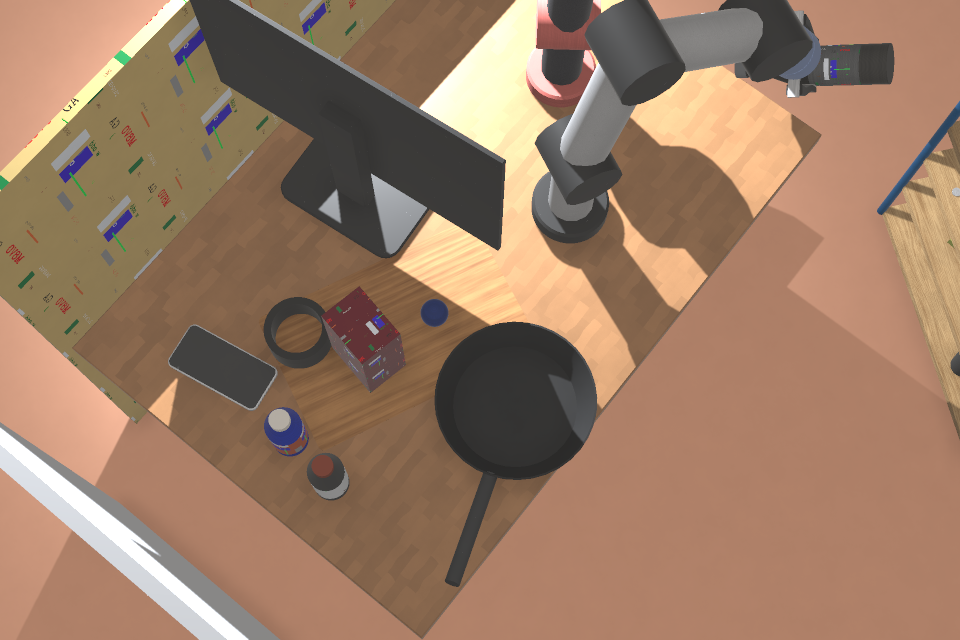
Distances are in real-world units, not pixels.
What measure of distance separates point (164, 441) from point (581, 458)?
0.85 meters

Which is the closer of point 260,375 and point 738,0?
point 738,0

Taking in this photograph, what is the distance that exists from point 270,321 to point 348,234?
7.56 inches

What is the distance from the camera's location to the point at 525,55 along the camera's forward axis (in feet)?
7.25

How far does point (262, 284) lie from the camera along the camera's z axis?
208.8cm

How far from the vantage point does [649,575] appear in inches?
106.10

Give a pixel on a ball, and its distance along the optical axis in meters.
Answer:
(434, 312), 2.032 meters

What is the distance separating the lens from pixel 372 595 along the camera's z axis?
194.8 cm

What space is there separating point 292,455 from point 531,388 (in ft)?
1.22

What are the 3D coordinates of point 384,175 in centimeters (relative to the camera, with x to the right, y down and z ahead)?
(-14.2, -21.6, 201.5)

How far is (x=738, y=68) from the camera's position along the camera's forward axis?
2.08m

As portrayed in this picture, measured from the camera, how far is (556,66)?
82.61 inches

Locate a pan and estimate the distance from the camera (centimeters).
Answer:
[512, 411], 202.6 centimeters

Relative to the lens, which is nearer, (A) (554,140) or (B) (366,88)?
(B) (366,88)

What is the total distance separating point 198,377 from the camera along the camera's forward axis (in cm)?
203.5

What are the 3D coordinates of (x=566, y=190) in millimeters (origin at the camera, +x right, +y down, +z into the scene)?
(122, -183, 1912)

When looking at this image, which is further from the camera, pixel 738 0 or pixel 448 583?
pixel 448 583

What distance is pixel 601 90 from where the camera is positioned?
1.74 meters

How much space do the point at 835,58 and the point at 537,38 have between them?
1.447ft
